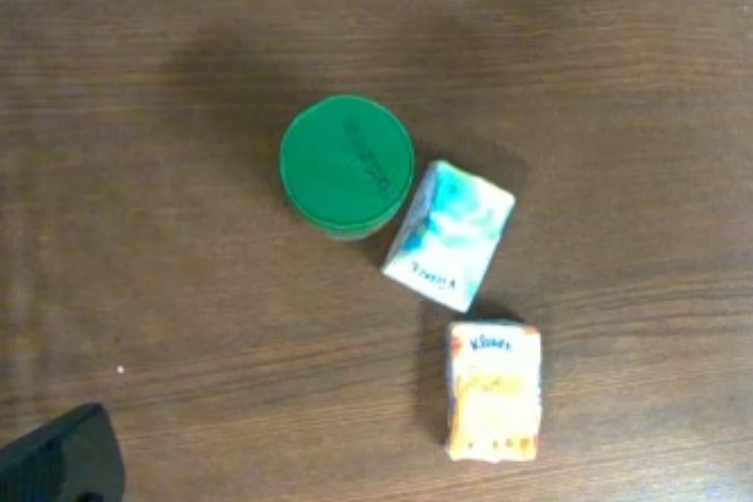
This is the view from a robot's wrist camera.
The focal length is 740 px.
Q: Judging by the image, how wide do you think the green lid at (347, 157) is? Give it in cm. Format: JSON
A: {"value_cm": 6.4}
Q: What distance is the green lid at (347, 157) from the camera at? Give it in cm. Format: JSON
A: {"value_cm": 36.3}
